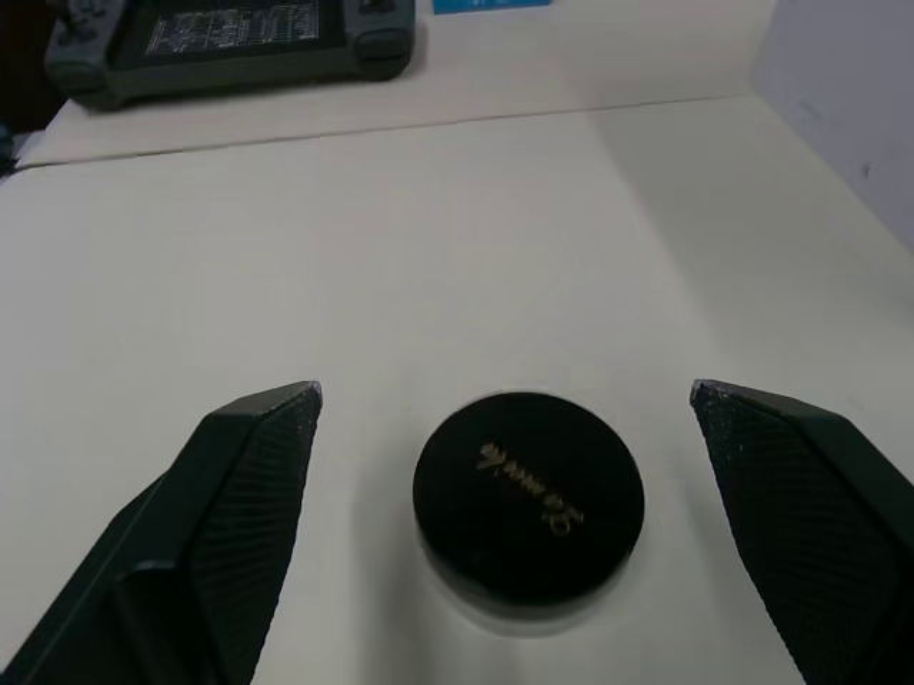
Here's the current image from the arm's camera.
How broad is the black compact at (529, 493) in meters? 0.048 m.
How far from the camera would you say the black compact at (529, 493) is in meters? 0.121 m.
